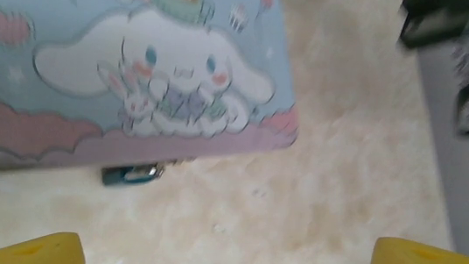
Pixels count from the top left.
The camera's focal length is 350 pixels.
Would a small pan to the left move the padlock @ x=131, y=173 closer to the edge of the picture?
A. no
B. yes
A

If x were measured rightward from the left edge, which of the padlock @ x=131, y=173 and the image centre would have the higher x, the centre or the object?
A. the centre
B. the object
A

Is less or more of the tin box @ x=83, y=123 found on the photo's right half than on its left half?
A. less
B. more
A

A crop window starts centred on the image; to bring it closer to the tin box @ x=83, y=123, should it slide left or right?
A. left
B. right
A

